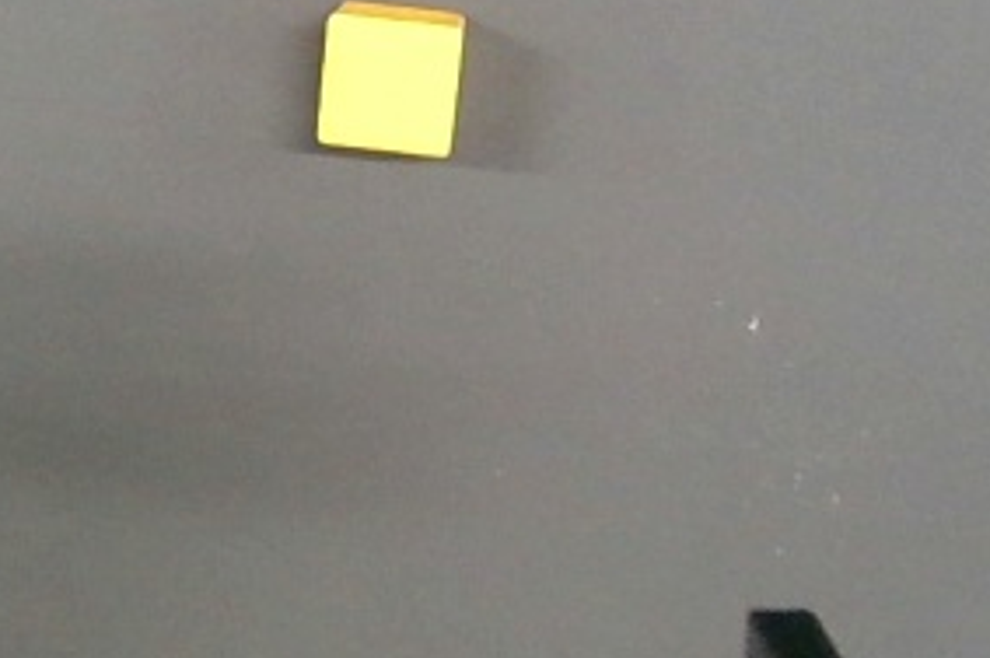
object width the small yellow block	5.2 cm
